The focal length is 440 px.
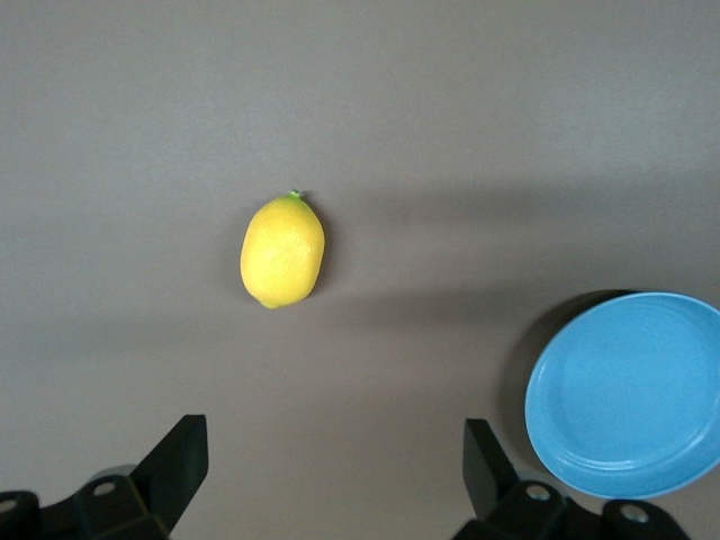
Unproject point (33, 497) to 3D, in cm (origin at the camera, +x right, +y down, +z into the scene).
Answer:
(-7.6, 5.1, 10.0)

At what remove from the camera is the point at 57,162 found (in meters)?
0.359

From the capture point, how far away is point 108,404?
410 millimetres

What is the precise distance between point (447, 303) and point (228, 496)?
11.41 inches

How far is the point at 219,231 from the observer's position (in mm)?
371

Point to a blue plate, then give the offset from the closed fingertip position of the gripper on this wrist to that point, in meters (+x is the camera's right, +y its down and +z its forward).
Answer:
(630, 394), offset (0.255, 0.047, 0.232)

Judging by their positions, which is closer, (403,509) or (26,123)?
(26,123)

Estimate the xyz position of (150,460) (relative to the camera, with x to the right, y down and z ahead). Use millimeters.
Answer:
(-58, 51, 118)

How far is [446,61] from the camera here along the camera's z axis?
1.113 ft

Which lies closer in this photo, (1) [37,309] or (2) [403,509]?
(1) [37,309]

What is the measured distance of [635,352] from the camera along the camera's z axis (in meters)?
0.387

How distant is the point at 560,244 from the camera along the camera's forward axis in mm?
371

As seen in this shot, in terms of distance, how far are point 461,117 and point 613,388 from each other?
0.279 m

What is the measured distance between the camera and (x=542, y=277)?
1.240ft

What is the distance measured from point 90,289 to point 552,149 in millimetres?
414

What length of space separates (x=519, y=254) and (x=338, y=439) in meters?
0.239

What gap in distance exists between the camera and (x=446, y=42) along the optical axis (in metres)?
0.336

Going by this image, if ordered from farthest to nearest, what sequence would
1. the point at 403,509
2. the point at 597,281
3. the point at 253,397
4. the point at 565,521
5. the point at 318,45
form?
1. the point at 403,509
2. the point at 253,397
3. the point at 597,281
4. the point at 318,45
5. the point at 565,521
